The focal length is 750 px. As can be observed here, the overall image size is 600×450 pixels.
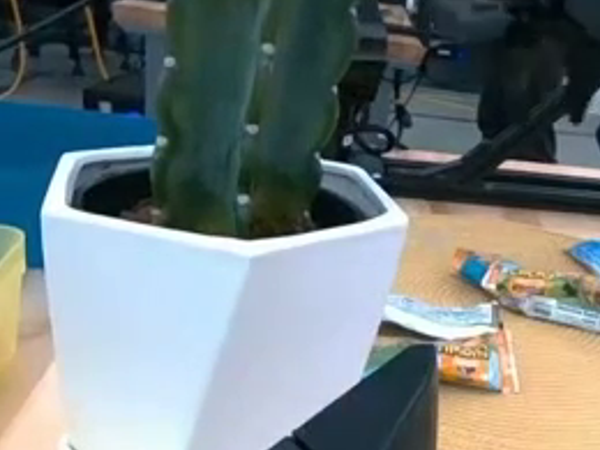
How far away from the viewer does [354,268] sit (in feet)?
0.972

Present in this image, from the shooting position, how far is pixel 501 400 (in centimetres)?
44.0

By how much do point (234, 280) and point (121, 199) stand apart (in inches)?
3.51

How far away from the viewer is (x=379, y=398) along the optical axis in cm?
8.5

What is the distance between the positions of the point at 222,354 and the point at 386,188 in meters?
0.514

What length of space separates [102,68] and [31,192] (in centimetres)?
340.5

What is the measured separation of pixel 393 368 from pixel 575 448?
34.9 cm

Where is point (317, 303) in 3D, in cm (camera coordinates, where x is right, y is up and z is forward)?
(0.8, -3.0, 29.3)

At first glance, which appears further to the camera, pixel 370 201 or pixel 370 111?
pixel 370 111

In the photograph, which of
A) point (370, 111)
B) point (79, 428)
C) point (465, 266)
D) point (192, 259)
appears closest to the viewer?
point (192, 259)

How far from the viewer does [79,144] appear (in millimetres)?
703

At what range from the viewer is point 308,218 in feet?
1.065

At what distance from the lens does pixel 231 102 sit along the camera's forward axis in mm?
286

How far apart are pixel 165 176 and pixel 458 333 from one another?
24.5cm

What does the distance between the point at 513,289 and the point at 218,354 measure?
34.5 centimetres

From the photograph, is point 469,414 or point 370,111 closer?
point 469,414

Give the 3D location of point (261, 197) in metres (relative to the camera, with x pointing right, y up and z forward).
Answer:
(-0.013, 0.011, 0.311)

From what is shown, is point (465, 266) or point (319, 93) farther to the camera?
point (465, 266)

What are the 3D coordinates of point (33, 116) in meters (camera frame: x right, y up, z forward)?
(-0.218, 0.091, 0.702)

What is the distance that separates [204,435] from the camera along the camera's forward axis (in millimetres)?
300

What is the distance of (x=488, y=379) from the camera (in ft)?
1.468

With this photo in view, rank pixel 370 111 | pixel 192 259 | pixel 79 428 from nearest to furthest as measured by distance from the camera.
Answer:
pixel 192 259 → pixel 79 428 → pixel 370 111

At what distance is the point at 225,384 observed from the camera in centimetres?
28.9
